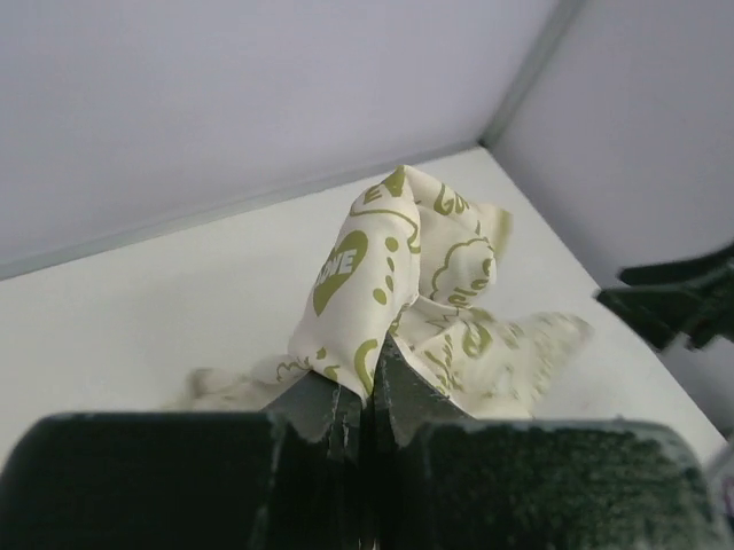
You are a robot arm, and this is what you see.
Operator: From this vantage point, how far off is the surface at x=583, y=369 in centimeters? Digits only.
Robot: 74.1
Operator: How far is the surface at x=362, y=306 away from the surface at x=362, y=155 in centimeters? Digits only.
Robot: 76.5
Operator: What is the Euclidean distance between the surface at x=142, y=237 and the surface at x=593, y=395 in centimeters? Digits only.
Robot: 74.9
